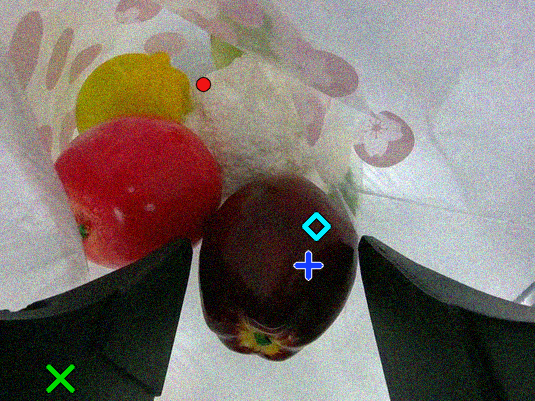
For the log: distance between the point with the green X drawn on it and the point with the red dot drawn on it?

0.154 meters

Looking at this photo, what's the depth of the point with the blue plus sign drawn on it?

0.125 meters, roughly.

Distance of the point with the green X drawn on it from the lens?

0.064 meters from the camera.

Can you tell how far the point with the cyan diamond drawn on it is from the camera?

Looks like 0.133 meters.

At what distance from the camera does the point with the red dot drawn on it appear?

0.181 meters, roughly.

